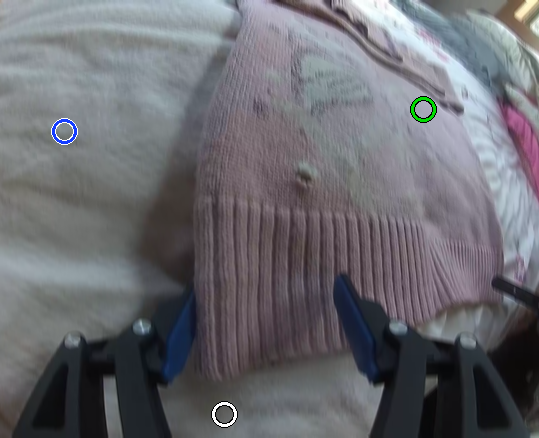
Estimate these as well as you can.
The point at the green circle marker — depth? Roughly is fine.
approx. 296 millimeters
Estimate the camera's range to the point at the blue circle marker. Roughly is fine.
approx. 87 millimeters
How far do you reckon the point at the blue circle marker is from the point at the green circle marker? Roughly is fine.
approx. 403 millimeters
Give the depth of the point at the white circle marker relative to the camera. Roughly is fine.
approx. 98 millimeters
